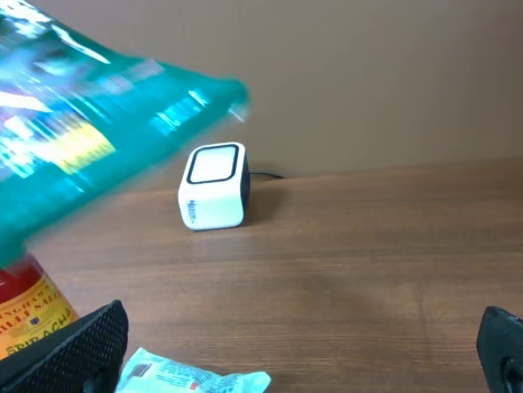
sideways alignment to the bottle at (18,308) (centimetres; use signs: + is right): -19
the bottle at (18,308) observed depth (centimetres): 24
